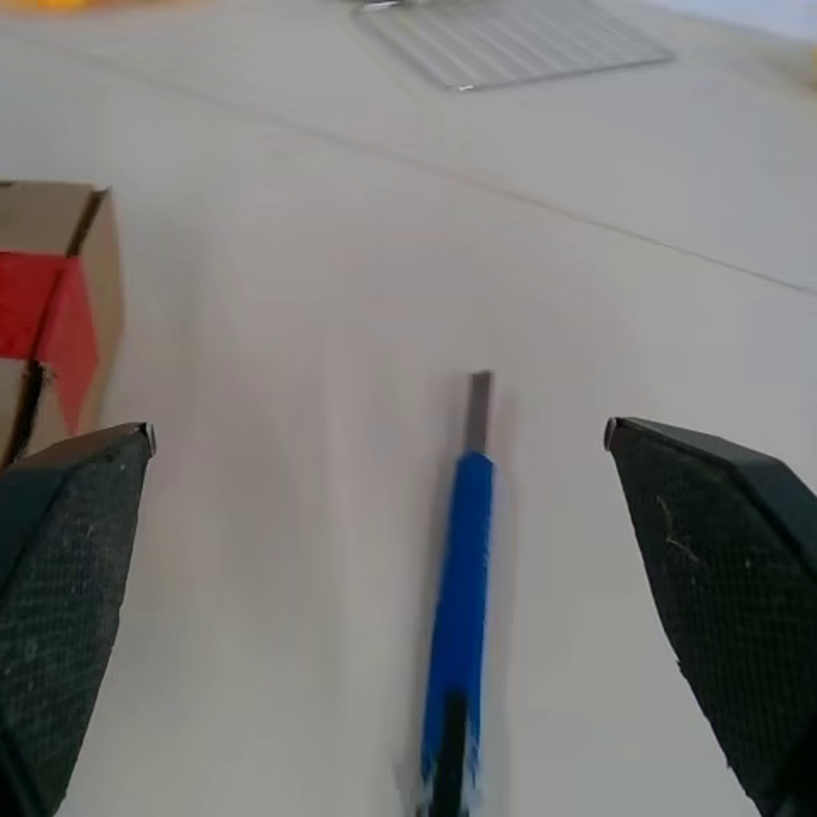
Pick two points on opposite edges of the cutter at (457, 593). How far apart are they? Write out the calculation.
Actual size ≈ 1.5 cm
Opposite edges: (437, 592), (488, 596)
Apparent size = √((488 - 437)² + (596 - 592)²) = 51 px
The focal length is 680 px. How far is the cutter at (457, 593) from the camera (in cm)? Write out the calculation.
Depth = focal length × actual size / apparent size = 680 × 1.5 / 51 = 20.0 cm
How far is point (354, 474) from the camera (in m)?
0.245
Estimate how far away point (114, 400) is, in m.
0.263
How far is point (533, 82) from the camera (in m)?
0.514
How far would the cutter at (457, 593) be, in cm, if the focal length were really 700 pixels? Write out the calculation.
Depth = focal length × actual size / apparent size = 700 × 1.5 / 51 = 20.6 cm
